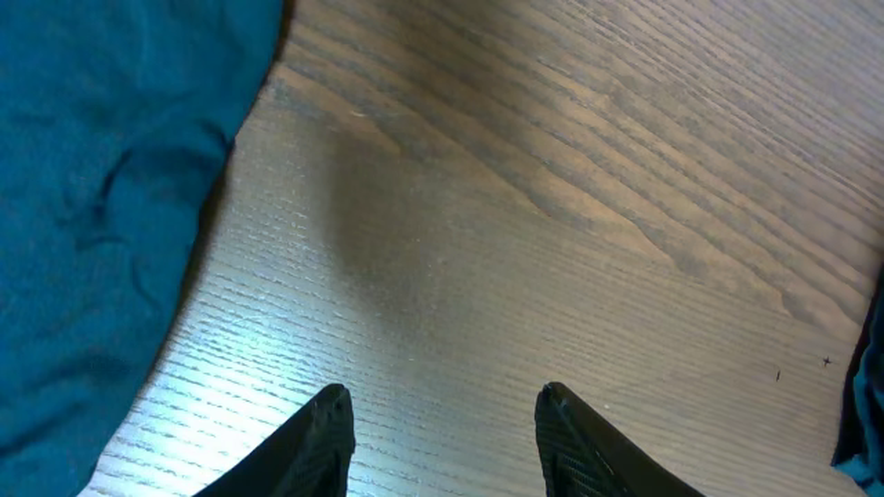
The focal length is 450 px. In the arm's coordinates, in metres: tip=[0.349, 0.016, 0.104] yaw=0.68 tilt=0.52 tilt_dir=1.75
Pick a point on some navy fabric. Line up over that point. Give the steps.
Navy fabric: pixel (133, 73)
Where the gripper would land: (376, 319)
Error right in the picture ≈ -0.090 m
Error up in the picture ≈ 0.094 m
Picture right, in the arm's axes = (cos(yaw), sin(yaw)) = (cos(0.68), sin(0.68)) = (0.778, 0.629)
Picture up, in the arm's axes = (-sin(yaw), cos(yaw)) = (-0.629, 0.778)
Move = error right × picture right + error up × picture up = -0.090 × (0.778, 0.629) + 0.094 × (-0.629, 0.778) = (-0.129, 0.017) m
Target = tip + move = (0.349, 0.016) + (-0.129, 0.017) = (0.220, 0.033) m
Distance to move = √((-0.129)² + 0.017²) = 0.130 m
Already lined up (within 0.02 m)? 0.130 ≥ 0.02, so no
